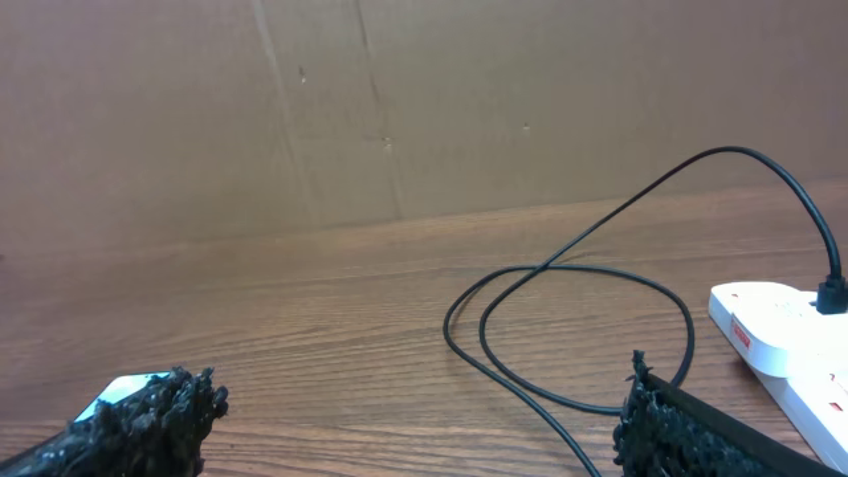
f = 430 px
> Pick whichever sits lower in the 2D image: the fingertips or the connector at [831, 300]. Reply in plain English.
The fingertips are lower in the 2D image.
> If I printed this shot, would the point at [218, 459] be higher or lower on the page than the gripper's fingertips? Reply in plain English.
In the shot, the point at [218, 459] appears lower than the gripper's fingertips.
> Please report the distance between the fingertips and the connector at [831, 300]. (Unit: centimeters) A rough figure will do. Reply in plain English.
Right now, the connector at [831, 300] is 29 cm from the gripper tips.
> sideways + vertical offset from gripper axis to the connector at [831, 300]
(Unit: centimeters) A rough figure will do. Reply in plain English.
In the gripper's own frame, pointing the fingers straight at the connector at [831, 300] calls for a shift of 24 cm right and 7 cm down.
